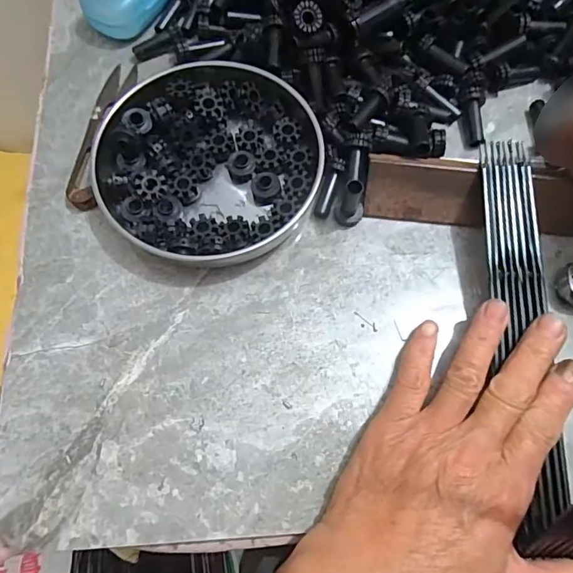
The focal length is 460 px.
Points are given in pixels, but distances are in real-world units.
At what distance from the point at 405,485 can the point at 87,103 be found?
12.72 inches

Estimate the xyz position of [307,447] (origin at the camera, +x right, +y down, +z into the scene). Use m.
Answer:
(0.011, 0.088, 0.253)

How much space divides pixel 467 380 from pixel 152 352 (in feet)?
0.575

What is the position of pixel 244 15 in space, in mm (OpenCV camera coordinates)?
(-31, -196, 334)

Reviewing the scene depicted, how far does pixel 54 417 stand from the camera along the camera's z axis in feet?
0.848

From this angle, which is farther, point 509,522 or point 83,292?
point 83,292

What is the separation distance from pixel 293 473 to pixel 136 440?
0.289 feet

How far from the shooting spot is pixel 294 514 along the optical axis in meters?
0.241

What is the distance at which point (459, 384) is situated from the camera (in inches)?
9.41

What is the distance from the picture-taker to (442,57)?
0.313 metres

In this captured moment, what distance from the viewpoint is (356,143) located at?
11.31 inches

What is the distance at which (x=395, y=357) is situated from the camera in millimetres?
268

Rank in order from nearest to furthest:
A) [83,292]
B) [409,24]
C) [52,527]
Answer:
1. [52,527]
2. [83,292]
3. [409,24]

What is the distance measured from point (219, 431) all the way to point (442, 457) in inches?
4.62

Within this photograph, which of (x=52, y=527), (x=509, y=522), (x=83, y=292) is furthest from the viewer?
(x=83, y=292)

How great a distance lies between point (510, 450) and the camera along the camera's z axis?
8.62 inches

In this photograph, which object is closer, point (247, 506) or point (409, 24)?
point (247, 506)

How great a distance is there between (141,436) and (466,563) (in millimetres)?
171

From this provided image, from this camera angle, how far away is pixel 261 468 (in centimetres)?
24.9

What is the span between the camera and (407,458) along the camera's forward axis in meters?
0.221

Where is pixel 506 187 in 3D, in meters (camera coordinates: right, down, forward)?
(0.131, -0.059, 0.275)

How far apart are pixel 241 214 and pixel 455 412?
169 millimetres

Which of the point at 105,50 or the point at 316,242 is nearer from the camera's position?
the point at 316,242
